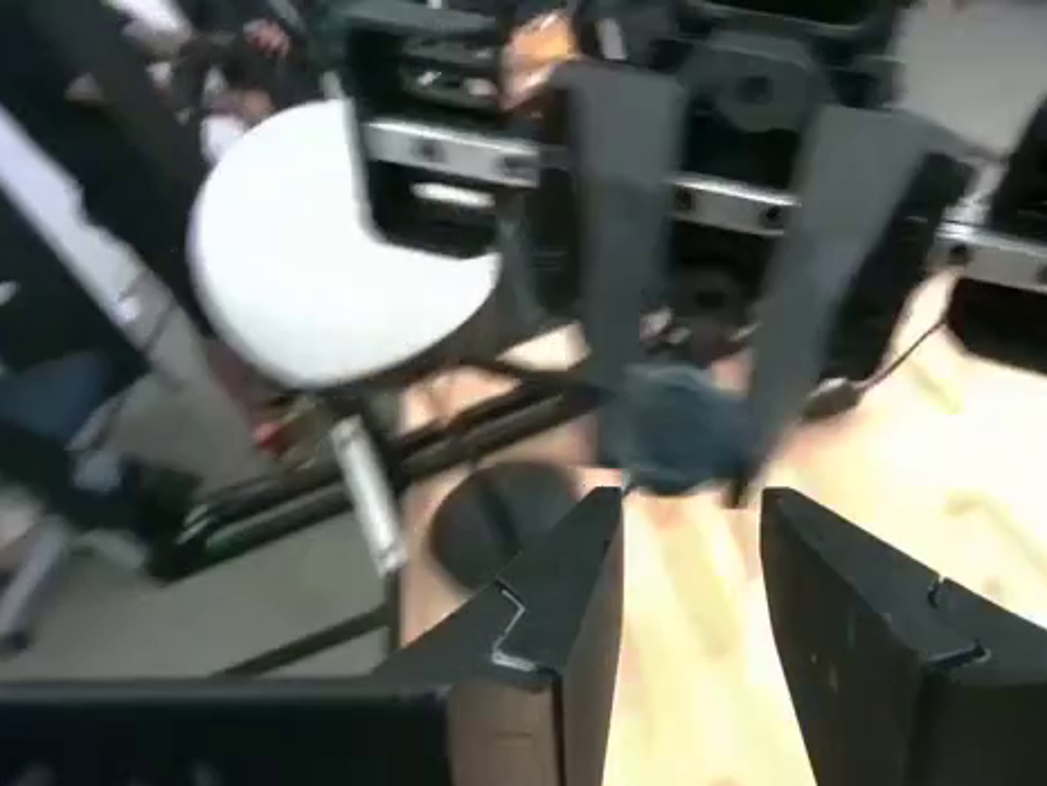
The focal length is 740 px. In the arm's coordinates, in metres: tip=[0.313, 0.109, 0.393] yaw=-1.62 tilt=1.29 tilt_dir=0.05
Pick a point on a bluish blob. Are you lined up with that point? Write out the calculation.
Bluish blob: pixel (674, 429)
Where the gripper would land, going straight down: (706, 525)
Gap right in the image ≈ 0.000 m
Gap up in the image ≈ 0.005 m
Image right, in the arm's axes = (cos(yaw), sin(yaw)) = (cos(-1.62), sin(-1.62)) = (-0.049, -0.999)
Image up, in the arm's axes = (-sin(yaw), cos(yaw)) = (0.999, -0.049)
Move = gap right × image right + gap up × image up = 0.000 × (-0.049, -0.999) + 0.005 × (0.999, -0.049) = (0.005, 0.000) m
New position = tip + move = (0.313, 0.109) + (0.005, 0.000) = (0.318, 0.109) m
Distance to move = √(0.005² + 0.000²) = 0.005 m
Lined up (within 0.02 m)? 0.005 < 0.02, so yes
